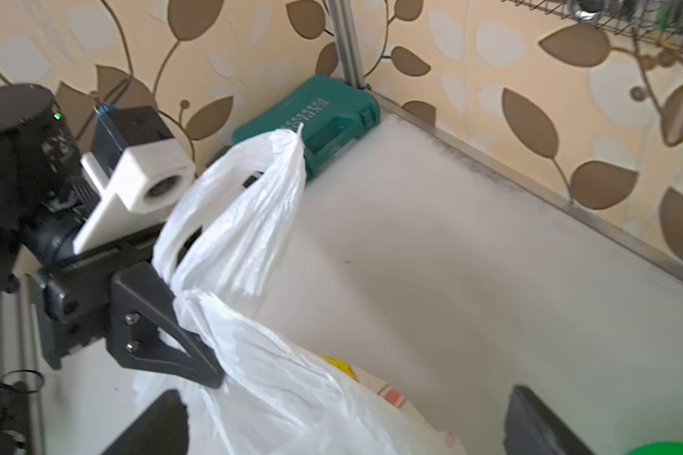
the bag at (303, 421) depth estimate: 19.4cm.
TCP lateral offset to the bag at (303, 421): 1.8cm to the left.
